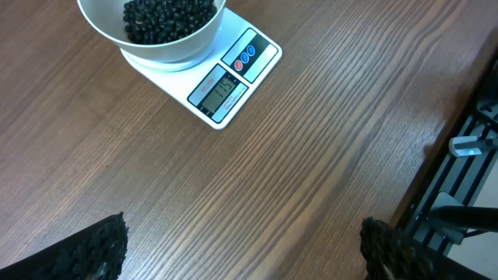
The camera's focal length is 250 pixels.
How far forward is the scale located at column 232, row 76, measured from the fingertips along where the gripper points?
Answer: 27.5cm.
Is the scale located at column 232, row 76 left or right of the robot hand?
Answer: Left.
